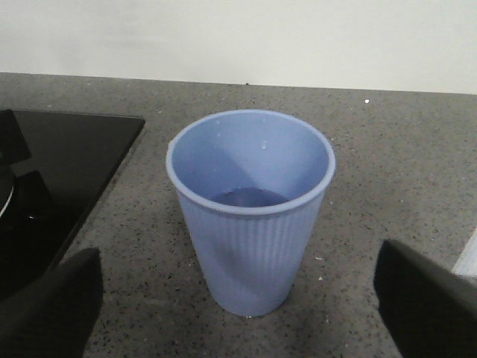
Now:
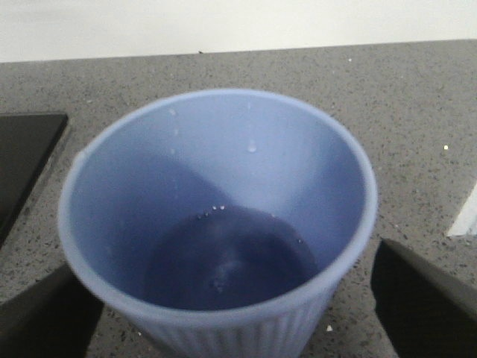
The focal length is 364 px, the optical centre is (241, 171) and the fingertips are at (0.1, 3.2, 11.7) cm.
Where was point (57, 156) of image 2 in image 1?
[136, 148]
